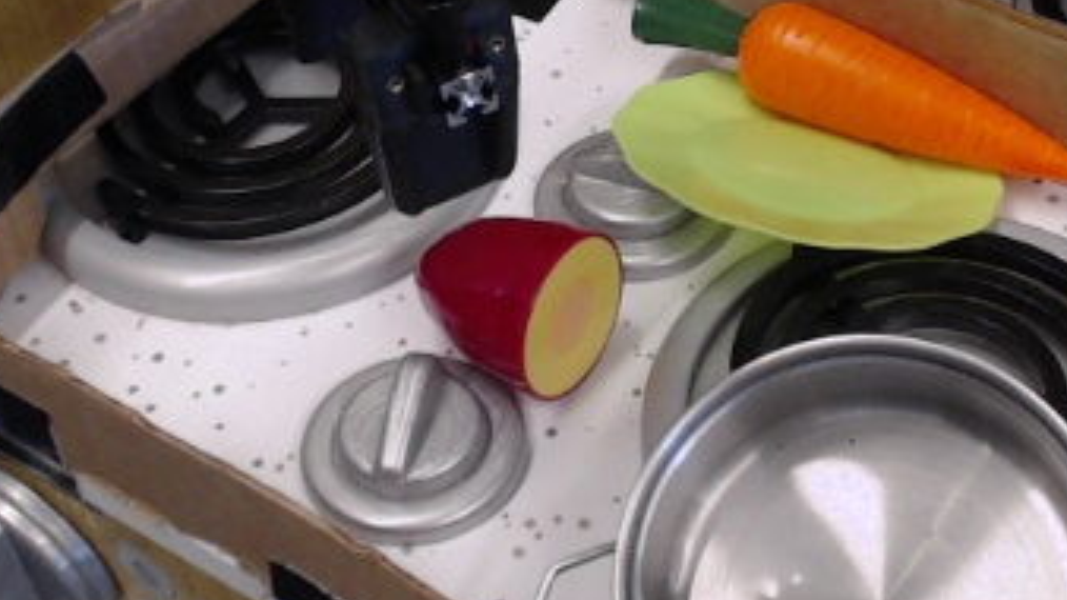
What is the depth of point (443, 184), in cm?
37.2
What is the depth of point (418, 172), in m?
0.366
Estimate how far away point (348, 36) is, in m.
0.341
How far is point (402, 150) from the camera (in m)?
0.349
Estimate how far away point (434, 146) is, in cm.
36.4
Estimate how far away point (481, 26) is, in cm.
33.8
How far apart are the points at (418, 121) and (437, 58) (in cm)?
1.8
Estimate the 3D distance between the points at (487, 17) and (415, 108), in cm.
2.1
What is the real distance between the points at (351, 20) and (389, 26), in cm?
7.9
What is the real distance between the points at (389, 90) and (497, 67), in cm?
2.1
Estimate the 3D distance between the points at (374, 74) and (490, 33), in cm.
2.2
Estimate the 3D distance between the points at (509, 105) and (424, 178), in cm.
2.6
